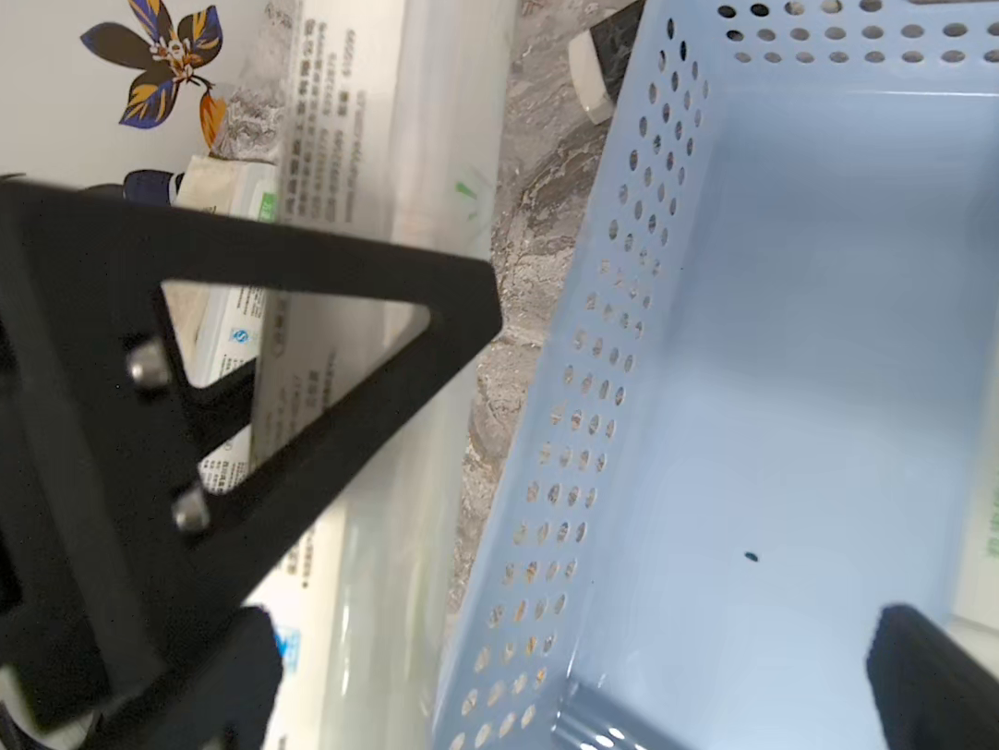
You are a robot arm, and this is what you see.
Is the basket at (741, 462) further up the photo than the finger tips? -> yes
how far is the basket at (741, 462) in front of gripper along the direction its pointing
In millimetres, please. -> 151
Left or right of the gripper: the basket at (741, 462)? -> right
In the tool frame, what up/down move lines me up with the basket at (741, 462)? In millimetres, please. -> down by 95
